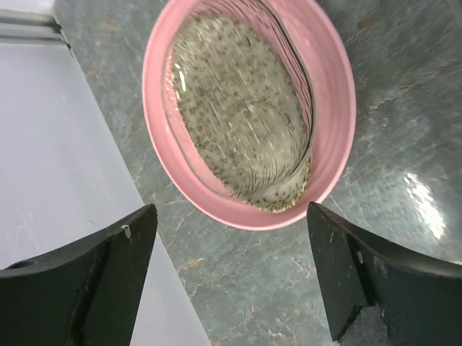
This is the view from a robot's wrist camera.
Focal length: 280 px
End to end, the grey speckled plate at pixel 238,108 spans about 165 millimetres.
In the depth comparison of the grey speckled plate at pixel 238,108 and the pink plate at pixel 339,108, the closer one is the pink plate.
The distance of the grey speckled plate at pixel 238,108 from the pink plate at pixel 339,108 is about 85 millimetres.
